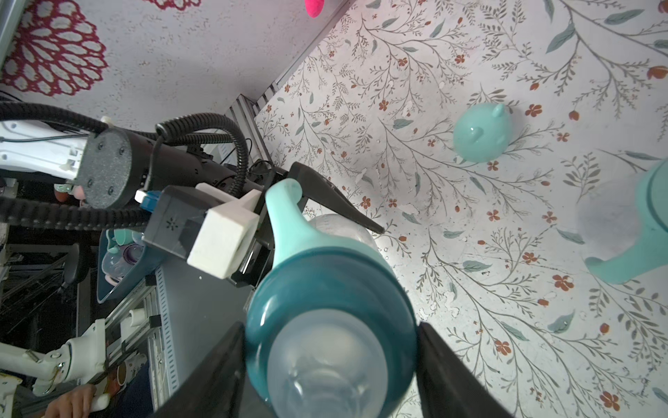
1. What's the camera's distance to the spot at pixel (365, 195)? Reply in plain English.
The distance between the lens and the spot at pixel (365, 195) is 39.9 cm.
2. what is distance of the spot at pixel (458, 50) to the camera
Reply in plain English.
In this image, the depth of the spot at pixel (458, 50) is roughly 36.2 cm.
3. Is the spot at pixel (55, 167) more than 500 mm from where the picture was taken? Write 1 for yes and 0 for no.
0
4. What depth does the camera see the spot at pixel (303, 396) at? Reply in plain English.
The spot at pixel (303, 396) lies at roughly 7.2 cm from the camera.
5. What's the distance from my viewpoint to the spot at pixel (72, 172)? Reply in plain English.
In camera coordinates, the spot at pixel (72, 172) has a depth of 25.4 cm.
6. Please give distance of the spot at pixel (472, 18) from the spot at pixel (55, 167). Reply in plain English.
The spot at pixel (55, 167) lies at a distance from the spot at pixel (472, 18) of about 57.2 cm.
